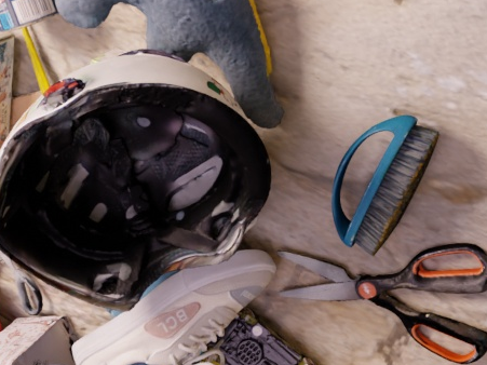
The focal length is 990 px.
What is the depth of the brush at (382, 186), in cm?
91.4
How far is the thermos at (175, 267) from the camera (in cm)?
106.1
